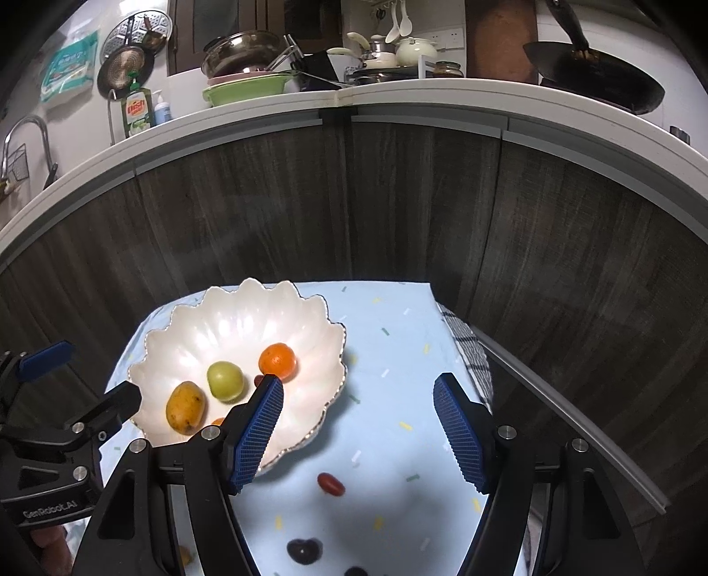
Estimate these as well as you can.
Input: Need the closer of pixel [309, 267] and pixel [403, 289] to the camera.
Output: pixel [403, 289]
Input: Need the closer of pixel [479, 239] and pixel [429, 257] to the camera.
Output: pixel [479, 239]
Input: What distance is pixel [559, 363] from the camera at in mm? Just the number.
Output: 308
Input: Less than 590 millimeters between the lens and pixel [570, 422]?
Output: yes
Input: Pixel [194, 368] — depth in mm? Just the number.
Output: 329
